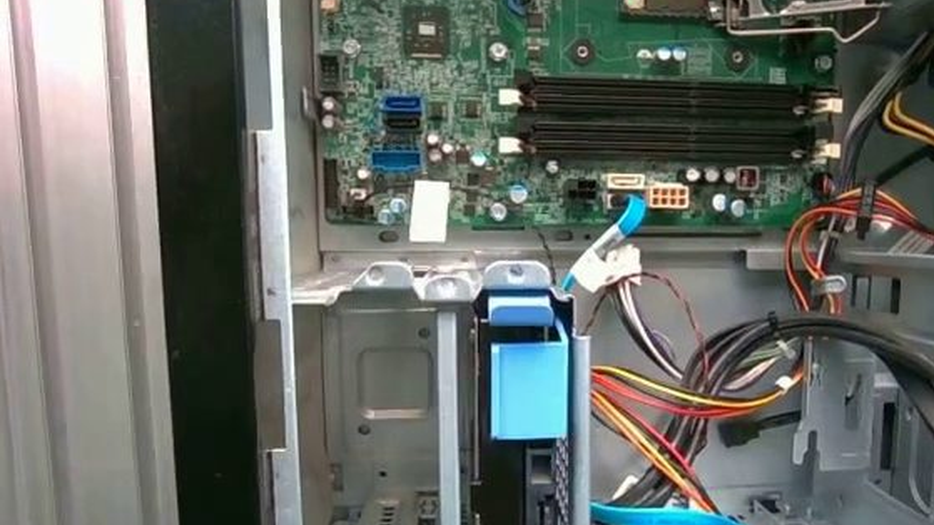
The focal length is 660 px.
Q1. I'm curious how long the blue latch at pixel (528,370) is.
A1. I'd put the blue latch at pixel (528,370) at 4.0 centimetres.

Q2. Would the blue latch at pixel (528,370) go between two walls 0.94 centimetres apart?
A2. no

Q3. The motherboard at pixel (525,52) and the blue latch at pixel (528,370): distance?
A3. It comes to 18.5 centimetres.

